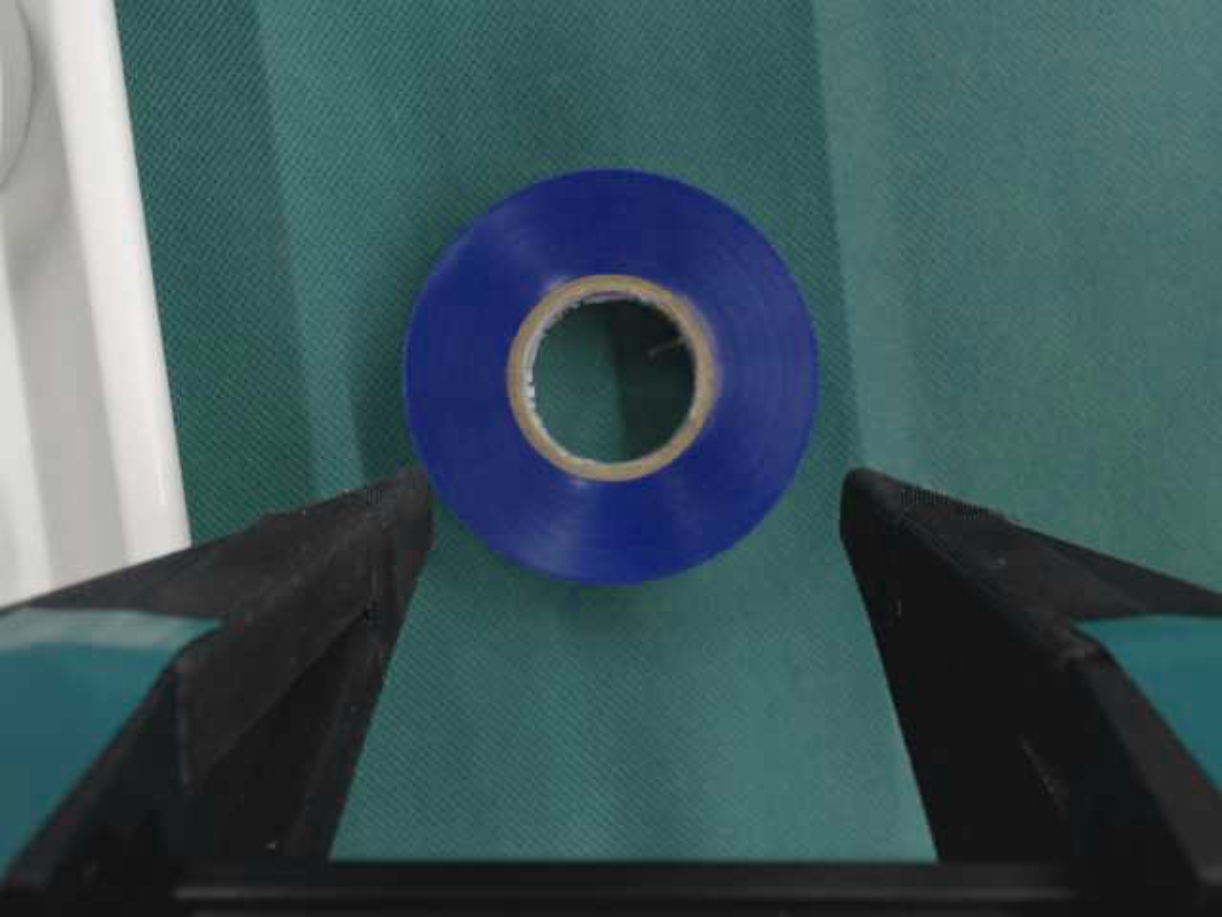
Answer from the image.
Operator: width of the blue tape roll at pixel <575, 524>?
(a) 0.7 inches
(b) 2.9 inches
(c) 1.4 inches
(d) 0.3 inches
Robot: (b)
Operator: How far is the blue tape roll at pixel <575, 524> from where the picture was taken?
(a) 12.5 inches
(b) 8.6 inches
Robot: (b)
